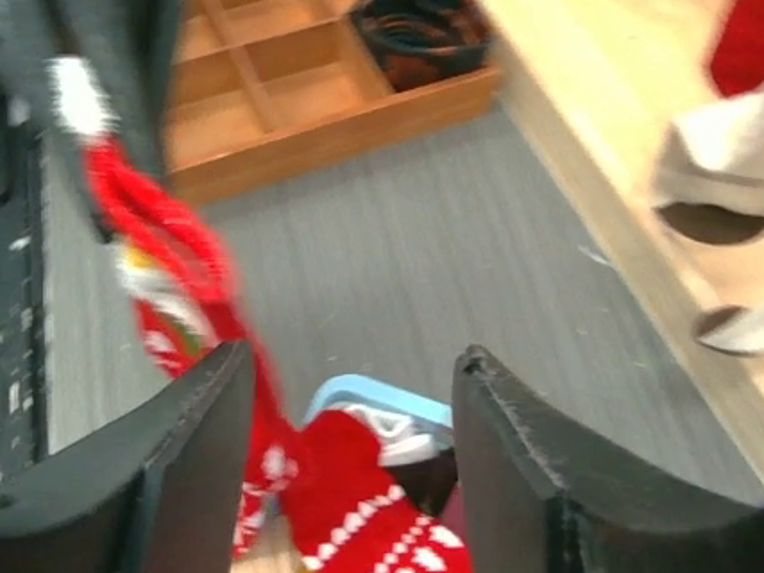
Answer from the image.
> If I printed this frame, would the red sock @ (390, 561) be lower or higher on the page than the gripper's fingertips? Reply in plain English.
In the frame, the red sock @ (390, 561) appears lower than the gripper's fingertips.
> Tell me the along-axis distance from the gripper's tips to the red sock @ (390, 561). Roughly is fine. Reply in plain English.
To be level with the red sock @ (390, 561), the gripper must still advance 4 centimetres.
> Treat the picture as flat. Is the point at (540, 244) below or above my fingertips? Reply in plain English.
In the picture, the point at (540, 244) is above the fingertips.
